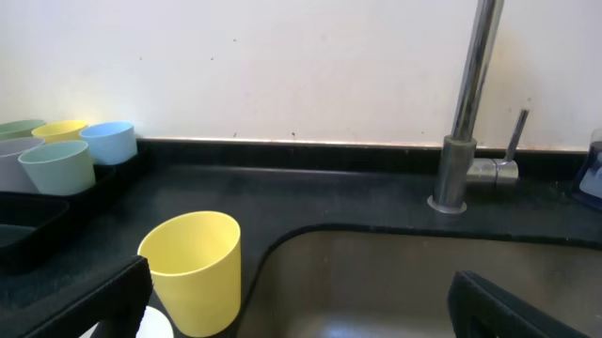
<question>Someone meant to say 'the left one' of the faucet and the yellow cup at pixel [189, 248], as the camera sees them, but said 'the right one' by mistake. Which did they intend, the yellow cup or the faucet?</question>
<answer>the yellow cup</answer>
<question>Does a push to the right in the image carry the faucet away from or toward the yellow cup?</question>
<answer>away from</answer>
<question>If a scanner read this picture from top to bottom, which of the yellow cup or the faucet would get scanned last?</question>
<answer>the yellow cup</answer>
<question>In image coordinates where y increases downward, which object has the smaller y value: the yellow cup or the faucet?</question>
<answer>the faucet</answer>
